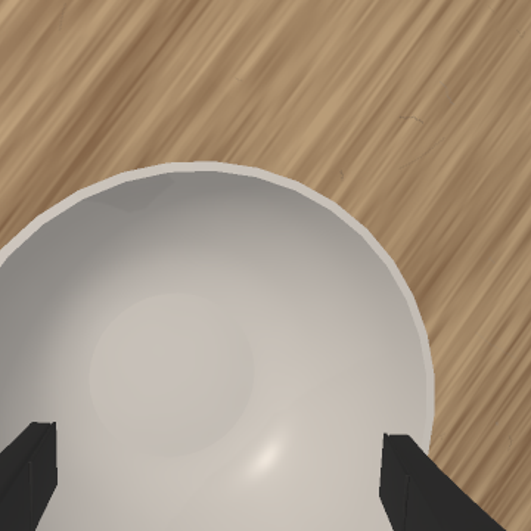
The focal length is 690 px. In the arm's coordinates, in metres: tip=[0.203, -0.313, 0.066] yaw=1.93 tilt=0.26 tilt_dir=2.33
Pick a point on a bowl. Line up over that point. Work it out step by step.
Bowl: at (191, 357)
Going straight down, the gripper lands at: (156, 357)
Error right in the picture ≈ 0.015 m
Error up in the picture ≈ -0.001 m
Picture right, in the arm's axes = (cos(yaw), sin(yaw)) = (cos(1.93), sin(1.93)) = (-0.352, 0.936)
Picture up, in the arm's axes = (-sin(yaw), cos(yaw)) = (-0.936, -0.352)
Move = error right × picture right + error up × picture up = 0.015 × (-0.352, 0.936) + (-0.001) × (-0.936, -0.352) = (-0.004, 0.014) m
Target = tip + move = (0.203, -0.313) + (-0.004, 0.014) = (0.199, -0.299) m
Length of the move = √((-0.004)² + 0.014²) = 0.015 m
Already lined up (within 0.02 m)? 0.015 < 0.02, so yes
